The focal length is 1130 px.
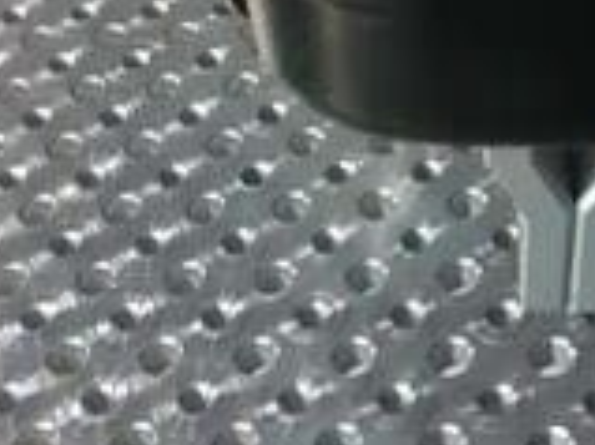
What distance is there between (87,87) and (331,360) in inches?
4.46

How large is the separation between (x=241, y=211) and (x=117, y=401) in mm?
52

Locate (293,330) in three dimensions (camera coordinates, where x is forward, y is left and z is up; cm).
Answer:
(23.8, 0.1, -2.2)

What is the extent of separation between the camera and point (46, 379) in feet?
0.803

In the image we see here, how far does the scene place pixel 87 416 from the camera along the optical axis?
23.6cm

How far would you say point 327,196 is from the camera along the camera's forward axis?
0.259 m

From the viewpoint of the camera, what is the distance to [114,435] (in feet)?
0.760

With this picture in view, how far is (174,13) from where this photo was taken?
1.029 ft

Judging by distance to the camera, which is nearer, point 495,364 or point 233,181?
point 495,364

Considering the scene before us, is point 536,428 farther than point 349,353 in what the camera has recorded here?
No

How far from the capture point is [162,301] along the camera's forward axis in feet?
0.823

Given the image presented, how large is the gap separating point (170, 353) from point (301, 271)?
0.032m

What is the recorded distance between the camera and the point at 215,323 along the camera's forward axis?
0.244 m

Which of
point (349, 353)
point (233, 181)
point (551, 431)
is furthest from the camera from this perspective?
point (233, 181)

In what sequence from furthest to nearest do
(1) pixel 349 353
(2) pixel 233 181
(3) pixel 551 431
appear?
1. (2) pixel 233 181
2. (1) pixel 349 353
3. (3) pixel 551 431

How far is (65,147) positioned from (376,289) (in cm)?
9.4

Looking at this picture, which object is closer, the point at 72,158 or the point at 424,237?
the point at 424,237

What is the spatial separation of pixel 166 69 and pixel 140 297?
0.073 m

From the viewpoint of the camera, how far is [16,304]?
0.260 metres

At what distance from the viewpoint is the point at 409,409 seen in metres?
0.219

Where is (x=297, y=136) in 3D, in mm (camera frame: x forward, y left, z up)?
(275, 0, 21)

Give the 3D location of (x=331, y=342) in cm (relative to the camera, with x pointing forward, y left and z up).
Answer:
(23.4, -0.7, -2.4)
